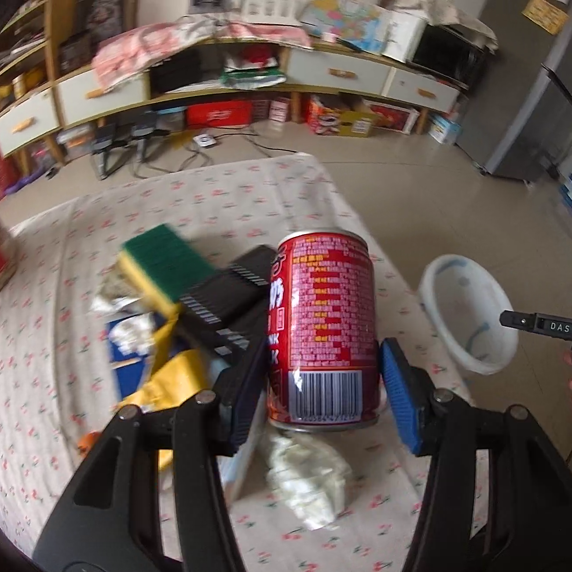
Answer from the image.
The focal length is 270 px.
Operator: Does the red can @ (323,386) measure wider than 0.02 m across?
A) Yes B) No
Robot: A) Yes
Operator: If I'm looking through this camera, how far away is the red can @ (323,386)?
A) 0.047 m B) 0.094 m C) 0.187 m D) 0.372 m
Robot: B) 0.094 m
